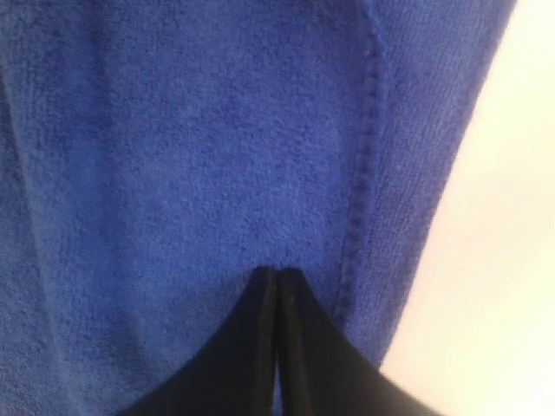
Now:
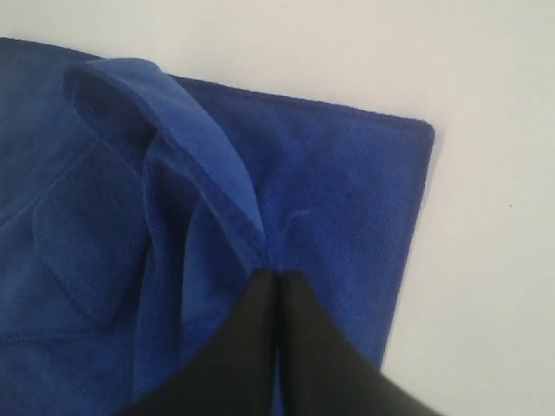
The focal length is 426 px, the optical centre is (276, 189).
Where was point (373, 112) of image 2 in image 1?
out of view
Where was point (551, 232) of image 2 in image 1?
out of view
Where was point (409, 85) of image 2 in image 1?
out of view
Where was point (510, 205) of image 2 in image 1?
out of view
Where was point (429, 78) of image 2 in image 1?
out of view
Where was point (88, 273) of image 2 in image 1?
out of view
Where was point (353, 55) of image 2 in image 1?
out of view
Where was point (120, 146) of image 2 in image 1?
out of view
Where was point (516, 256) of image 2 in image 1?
out of view
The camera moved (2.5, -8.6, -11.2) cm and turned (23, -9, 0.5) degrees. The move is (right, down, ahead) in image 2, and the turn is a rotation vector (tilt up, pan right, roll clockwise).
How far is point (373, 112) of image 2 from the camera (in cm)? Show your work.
In image 1: out of view, so can't triangulate
Estimated depth ≈ 22.9 cm
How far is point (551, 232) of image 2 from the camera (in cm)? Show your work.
In image 1: out of view, so can't triangulate
Estimated depth ≈ 20.5 cm
